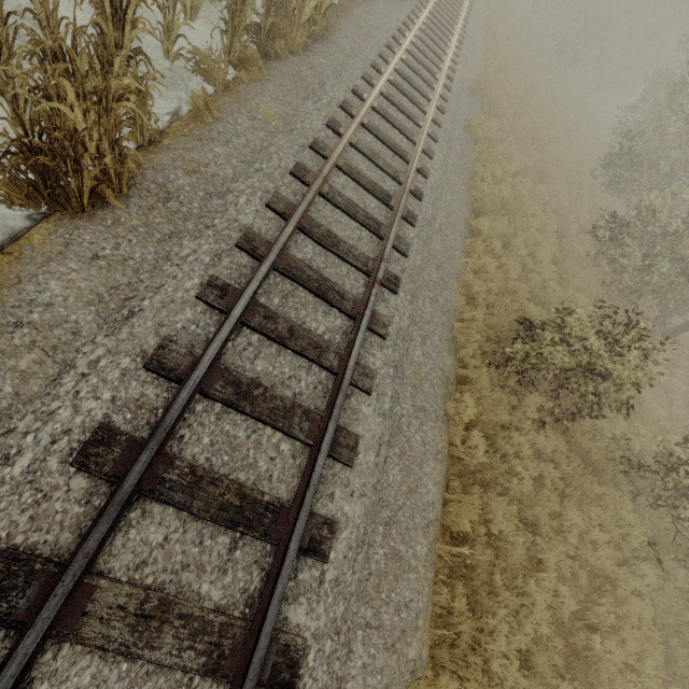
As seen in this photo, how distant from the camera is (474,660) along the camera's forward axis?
407 cm

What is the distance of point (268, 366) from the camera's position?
409 centimetres

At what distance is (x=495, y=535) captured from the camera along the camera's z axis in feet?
18.1

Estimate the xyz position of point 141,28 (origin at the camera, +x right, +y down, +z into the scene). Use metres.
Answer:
(-2.69, -4.19, 4.57)

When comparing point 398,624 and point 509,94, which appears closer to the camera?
point 398,624

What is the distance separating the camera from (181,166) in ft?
15.9

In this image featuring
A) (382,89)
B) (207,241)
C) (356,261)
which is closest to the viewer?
(207,241)

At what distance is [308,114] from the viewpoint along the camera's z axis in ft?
22.4

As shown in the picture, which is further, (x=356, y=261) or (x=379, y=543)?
(x=356, y=261)

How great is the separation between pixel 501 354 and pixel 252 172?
18.8 feet

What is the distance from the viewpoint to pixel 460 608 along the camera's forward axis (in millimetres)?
4523

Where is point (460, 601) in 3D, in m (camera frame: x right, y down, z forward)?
(1.56, 3.46, 4.64)

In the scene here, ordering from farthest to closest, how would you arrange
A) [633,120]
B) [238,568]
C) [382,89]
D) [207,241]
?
1. [633,120]
2. [382,89]
3. [207,241]
4. [238,568]

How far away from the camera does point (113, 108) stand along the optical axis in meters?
3.77

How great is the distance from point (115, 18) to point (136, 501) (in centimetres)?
599

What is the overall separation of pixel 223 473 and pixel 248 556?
781mm

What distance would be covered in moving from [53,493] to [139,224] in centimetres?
300

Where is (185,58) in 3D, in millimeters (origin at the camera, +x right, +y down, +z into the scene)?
(-2937, -5286, 6371)

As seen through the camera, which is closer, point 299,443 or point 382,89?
point 299,443

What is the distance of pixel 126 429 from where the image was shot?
123 inches

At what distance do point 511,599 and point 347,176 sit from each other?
7364 millimetres

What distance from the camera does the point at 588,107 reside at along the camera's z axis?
94.3ft

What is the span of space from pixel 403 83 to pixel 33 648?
1265 cm
